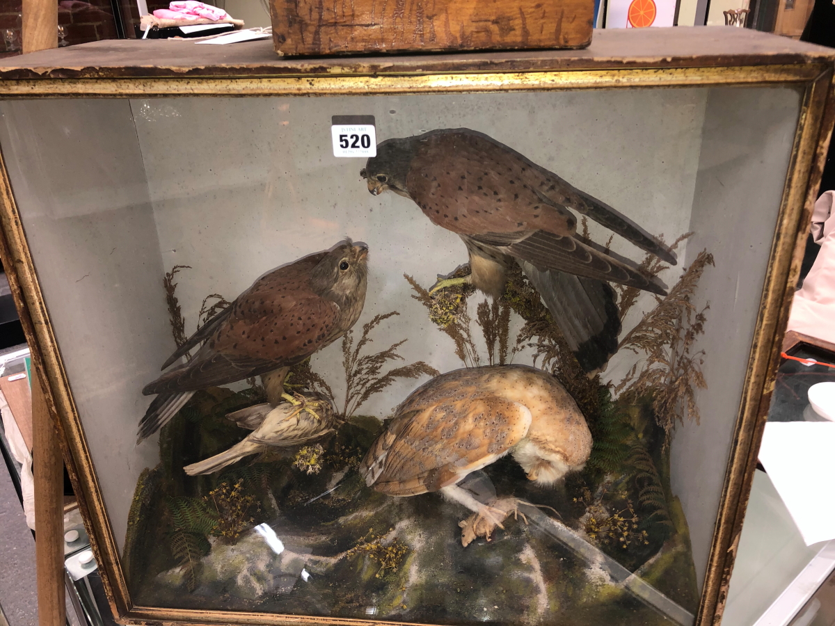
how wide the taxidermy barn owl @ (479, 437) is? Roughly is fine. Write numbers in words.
Fifteen centimetres.
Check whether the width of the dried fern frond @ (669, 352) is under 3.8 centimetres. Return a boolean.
False
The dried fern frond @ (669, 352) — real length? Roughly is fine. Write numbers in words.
Sixteen centimetres.
